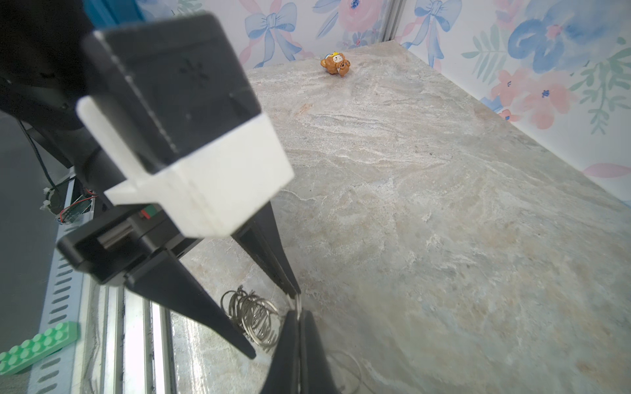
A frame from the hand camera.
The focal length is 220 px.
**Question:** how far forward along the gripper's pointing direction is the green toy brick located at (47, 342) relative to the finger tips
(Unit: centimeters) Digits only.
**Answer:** 8.0

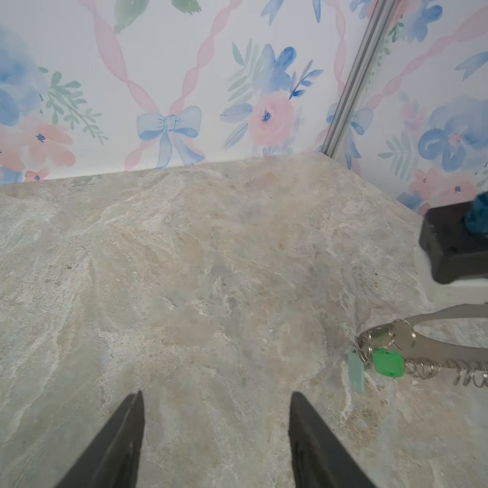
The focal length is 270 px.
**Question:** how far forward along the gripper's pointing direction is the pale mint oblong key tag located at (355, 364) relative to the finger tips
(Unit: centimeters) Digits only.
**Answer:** 16.0

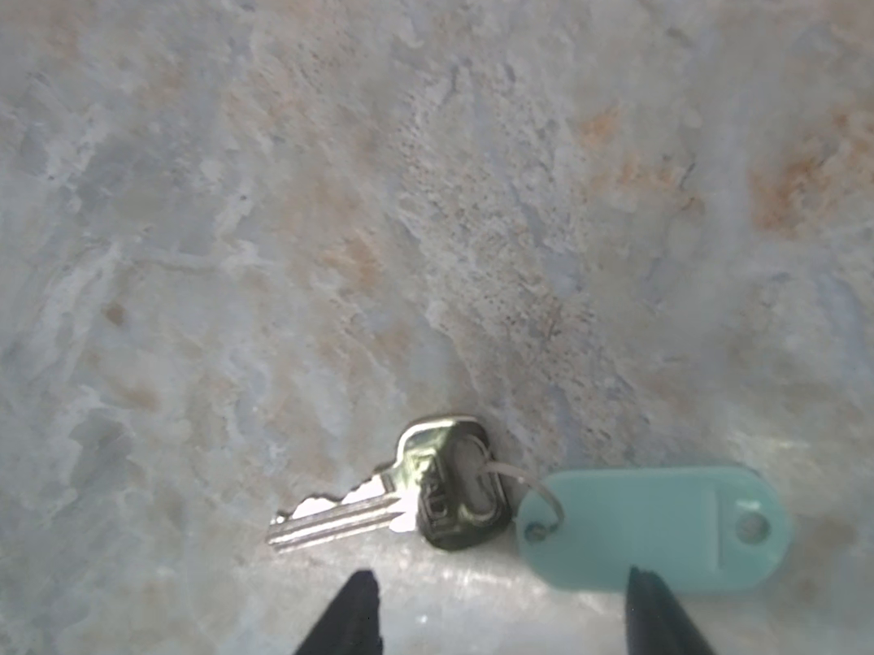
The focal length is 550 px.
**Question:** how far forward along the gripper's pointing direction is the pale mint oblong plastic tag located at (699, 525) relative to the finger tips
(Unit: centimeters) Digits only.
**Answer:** 1.1

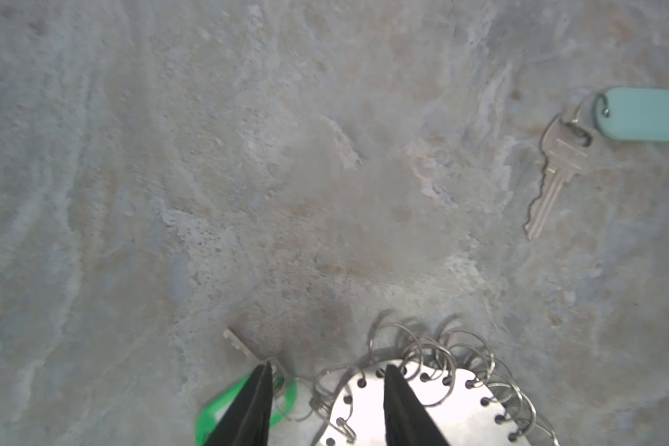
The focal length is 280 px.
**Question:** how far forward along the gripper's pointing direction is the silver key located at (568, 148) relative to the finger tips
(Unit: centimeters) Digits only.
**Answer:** 6.0

